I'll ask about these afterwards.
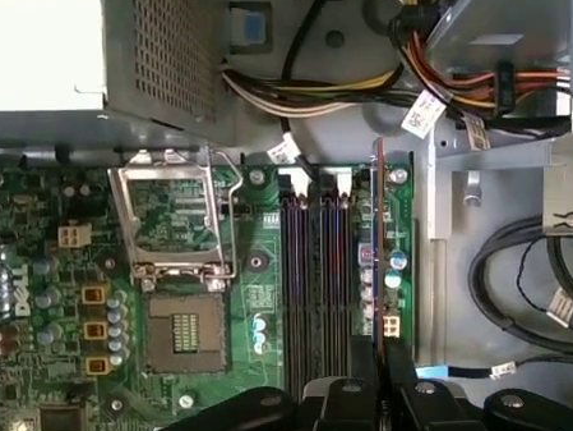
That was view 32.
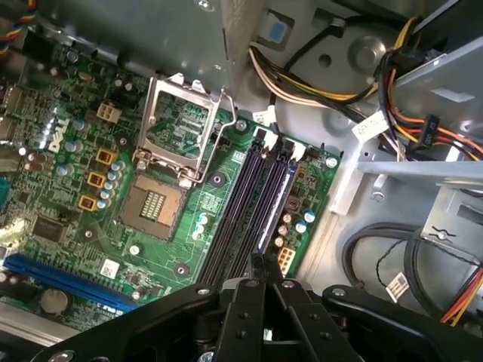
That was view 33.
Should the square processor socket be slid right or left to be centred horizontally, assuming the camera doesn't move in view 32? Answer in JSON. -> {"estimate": "right"}
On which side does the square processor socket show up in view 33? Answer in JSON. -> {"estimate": "left"}
